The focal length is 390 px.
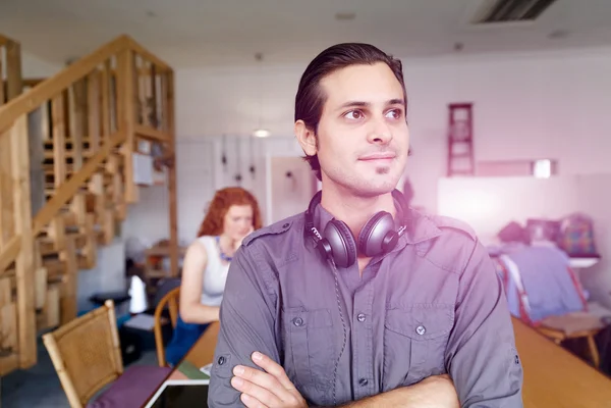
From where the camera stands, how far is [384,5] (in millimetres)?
3195

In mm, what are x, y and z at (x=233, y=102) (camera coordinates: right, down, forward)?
(-852, -1202, 4605)

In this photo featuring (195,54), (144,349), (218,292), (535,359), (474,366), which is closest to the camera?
(474,366)

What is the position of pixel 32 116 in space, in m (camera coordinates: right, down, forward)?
(-1.51, -0.48, 2.15)

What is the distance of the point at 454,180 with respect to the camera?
130 inches

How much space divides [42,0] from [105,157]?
1.46 metres

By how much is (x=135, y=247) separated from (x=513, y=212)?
400cm

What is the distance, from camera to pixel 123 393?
5.19ft

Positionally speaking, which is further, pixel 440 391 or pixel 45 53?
pixel 45 53

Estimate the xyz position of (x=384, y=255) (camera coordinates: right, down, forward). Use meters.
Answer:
(0.15, 0.10, 0.76)

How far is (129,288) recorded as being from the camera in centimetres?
408

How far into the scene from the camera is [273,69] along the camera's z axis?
14.5 feet

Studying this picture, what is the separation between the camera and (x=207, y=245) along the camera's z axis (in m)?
1.84

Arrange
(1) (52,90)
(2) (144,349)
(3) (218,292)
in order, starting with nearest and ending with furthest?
1. (3) (218,292)
2. (1) (52,90)
3. (2) (144,349)

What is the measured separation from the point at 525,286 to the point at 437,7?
91.6 inches

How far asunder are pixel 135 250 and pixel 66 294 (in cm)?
214

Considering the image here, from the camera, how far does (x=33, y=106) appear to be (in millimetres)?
2105

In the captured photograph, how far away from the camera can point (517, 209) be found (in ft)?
11.3

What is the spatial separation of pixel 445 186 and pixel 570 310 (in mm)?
1290

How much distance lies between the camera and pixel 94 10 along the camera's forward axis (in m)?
3.33

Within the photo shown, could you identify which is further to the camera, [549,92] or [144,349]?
[549,92]

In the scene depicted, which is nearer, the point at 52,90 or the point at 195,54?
the point at 52,90

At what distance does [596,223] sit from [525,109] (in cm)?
177
